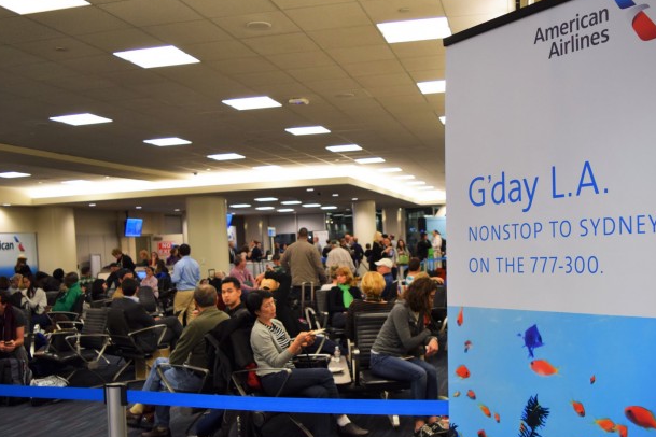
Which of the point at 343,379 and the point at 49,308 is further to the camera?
the point at 49,308

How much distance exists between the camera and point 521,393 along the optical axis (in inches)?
71.7

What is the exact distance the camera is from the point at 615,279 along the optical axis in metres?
1.61

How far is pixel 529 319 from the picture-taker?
1.81m

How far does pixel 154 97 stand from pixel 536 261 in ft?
24.6

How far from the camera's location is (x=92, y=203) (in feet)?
72.6

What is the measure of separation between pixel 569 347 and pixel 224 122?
9.09 m

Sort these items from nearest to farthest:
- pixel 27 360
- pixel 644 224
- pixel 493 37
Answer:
pixel 644 224 → pixel 493 37 → pixel 27 360

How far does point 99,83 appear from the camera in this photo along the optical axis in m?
7.70

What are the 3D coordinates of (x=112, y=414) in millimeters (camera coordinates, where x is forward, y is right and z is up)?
(3026, -1037, -949)

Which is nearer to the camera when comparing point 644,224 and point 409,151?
point 644,224

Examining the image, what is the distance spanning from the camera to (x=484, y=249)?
1.94 metres

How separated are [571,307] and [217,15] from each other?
471cm

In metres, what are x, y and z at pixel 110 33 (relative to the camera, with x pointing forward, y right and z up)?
(5.98, -2.03, 1.73)

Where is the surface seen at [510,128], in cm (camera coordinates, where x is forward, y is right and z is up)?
(186, 55, 27)

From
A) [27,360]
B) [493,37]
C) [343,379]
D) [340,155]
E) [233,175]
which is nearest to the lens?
[493,37]

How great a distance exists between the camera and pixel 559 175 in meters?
1.74

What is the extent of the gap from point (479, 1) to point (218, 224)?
15171mm

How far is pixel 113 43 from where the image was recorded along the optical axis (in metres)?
6.25

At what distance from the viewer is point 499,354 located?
1.88 metres

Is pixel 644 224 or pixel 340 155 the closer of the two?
pixel 644 224

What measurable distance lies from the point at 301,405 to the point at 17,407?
5147 mm

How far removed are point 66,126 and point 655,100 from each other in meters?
10.1
